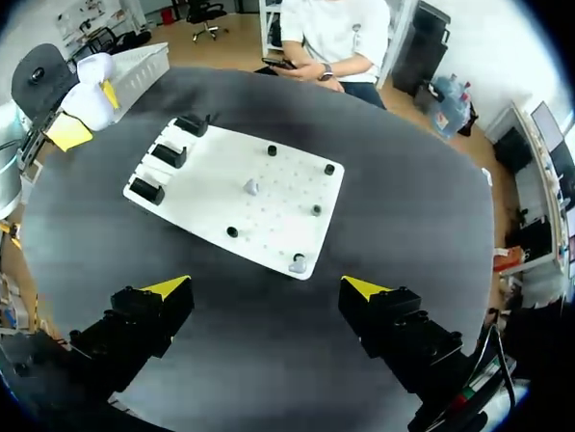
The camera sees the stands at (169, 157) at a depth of 23.7 cm.
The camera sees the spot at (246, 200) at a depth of 24.5 cm.
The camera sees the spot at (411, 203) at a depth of 26.3 cm.
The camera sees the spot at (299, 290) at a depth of 21.9 cm.
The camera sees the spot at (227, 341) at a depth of 19.4 cm.
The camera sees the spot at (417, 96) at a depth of 138.4 cm.
